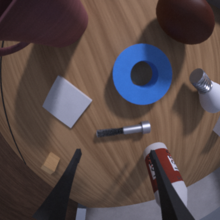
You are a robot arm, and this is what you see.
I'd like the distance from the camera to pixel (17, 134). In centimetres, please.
~17.4 centimetres
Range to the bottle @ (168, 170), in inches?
~4.5 inches
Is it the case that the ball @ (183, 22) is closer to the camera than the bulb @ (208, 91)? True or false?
True
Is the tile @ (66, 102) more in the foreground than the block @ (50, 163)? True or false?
True
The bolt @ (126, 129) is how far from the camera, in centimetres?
~14.1 centimetres
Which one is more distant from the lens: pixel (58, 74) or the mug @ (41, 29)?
Pixel (58, 74)
